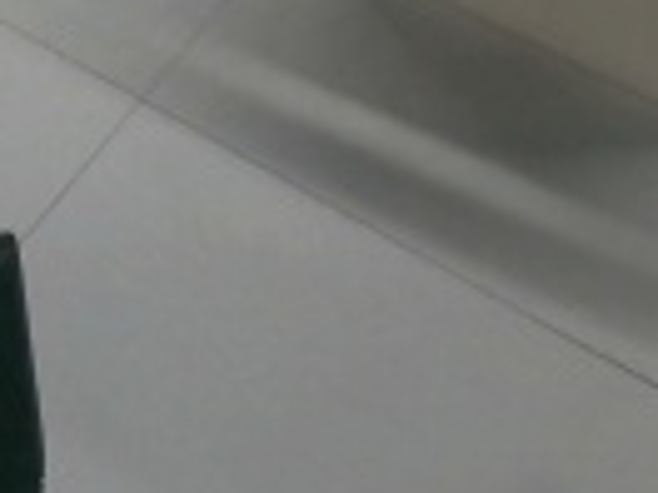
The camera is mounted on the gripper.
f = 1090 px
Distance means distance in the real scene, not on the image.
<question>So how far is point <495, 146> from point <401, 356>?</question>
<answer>3.9 cm.</answer>
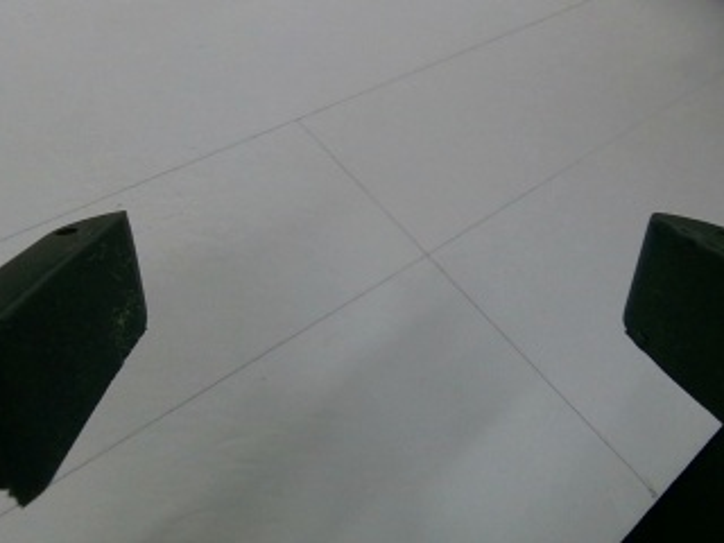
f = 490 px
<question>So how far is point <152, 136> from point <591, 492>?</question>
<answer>21.6 cm.</answer>
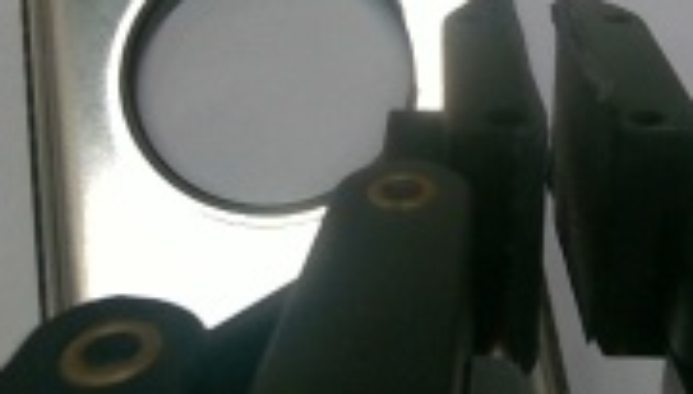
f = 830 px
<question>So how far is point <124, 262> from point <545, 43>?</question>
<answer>8.5 cm.</answer>
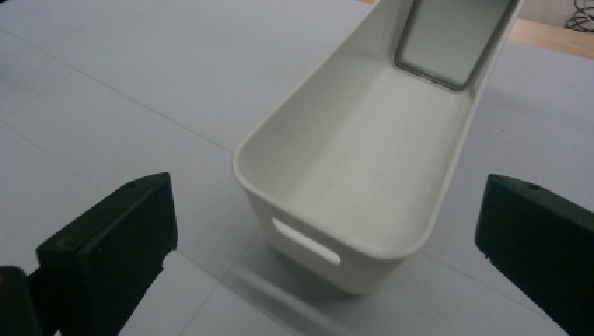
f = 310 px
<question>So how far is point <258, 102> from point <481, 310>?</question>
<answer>25.5 cm.</answer>
